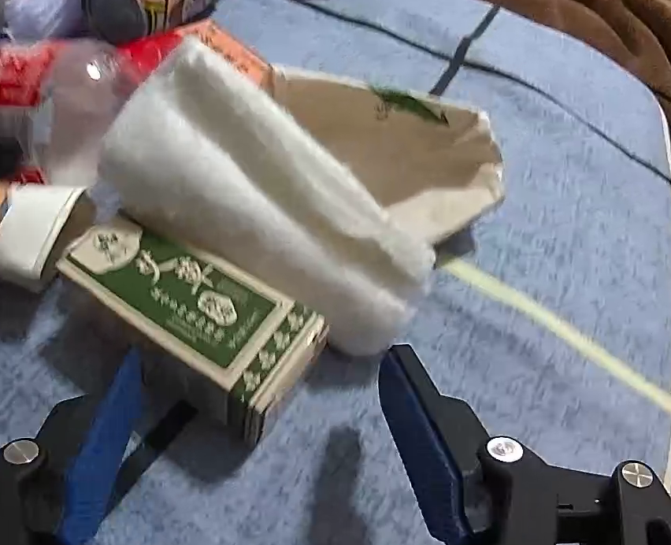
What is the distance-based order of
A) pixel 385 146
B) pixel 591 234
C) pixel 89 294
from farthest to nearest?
pixel 591 234 > pixel 385 146 > pixel 89 294

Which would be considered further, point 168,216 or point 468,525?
point 168,216

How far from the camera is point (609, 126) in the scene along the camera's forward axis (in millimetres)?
261

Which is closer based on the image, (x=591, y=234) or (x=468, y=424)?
(x=468, y=424)

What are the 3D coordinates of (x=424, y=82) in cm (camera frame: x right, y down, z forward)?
(5.2, -10.3, 25.0)

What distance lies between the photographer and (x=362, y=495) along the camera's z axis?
0.12 m

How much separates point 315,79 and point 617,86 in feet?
0.93

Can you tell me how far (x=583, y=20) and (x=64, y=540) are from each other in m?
0.65

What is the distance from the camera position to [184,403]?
129 millimetres

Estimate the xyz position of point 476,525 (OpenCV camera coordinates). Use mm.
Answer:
(24, 41, 69)

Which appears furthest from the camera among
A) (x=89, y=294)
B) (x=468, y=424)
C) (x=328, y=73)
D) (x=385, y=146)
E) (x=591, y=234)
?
(x=328, y=73)

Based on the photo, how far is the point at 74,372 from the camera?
0.13 metres

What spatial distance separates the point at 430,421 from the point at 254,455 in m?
0.06

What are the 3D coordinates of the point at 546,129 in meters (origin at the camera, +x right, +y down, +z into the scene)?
(0.118, -0.075, 0.241)

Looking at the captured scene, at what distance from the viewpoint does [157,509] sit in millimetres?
110

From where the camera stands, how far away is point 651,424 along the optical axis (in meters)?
0.14

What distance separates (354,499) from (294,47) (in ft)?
0.75

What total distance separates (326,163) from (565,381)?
0.356 ft

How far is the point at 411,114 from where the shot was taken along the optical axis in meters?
0.16

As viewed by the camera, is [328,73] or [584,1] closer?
[328,73]

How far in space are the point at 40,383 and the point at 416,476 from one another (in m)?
0.11

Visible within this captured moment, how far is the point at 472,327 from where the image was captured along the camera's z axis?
159mm

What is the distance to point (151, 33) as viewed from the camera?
0.22 meters
